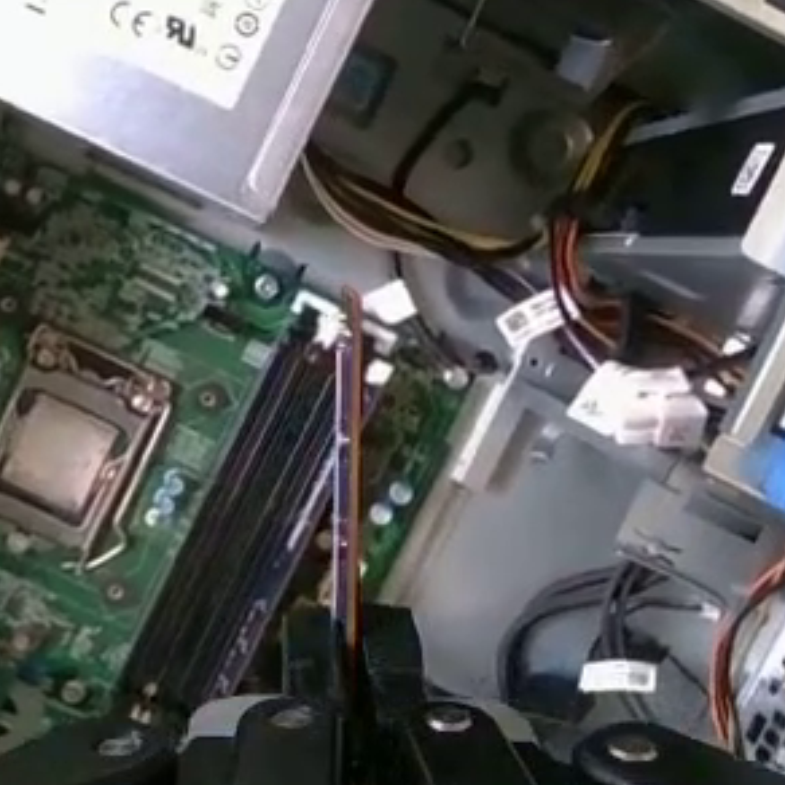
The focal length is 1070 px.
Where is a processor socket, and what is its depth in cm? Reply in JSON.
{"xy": [65, 458], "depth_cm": 36.2}
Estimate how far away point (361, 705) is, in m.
0.140
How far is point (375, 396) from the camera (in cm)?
36.0
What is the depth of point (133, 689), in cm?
36.7
